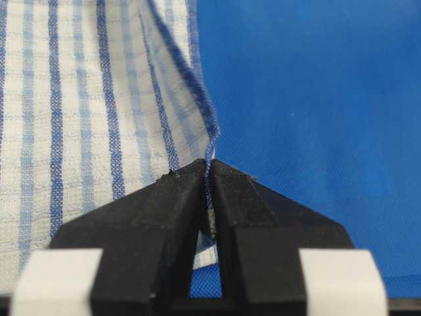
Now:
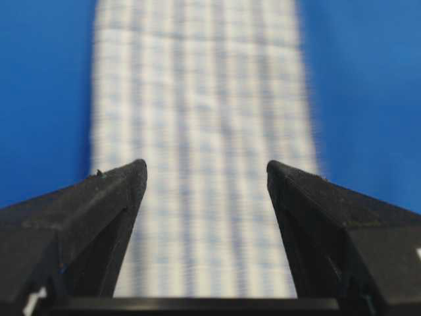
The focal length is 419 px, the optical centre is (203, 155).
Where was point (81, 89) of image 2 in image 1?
out of view
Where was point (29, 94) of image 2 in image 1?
out of view
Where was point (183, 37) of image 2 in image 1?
[56, 4]
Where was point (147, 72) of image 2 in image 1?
[17, 40]
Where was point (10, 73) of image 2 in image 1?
out of view
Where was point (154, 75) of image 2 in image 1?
[24, 43]
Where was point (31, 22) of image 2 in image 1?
out of view
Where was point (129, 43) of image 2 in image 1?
out of view
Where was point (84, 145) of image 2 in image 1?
out of view
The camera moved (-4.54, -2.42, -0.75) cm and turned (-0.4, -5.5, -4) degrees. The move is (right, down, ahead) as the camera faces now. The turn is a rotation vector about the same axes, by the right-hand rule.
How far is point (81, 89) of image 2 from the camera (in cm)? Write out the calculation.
Same point in image 1: out of view, so can't triangulate
Depth ~ 25.3 cm
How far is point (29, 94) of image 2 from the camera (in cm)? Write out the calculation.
Same point in image 1: out of view, so can't triangulate
Depth ~ 24.9 cm
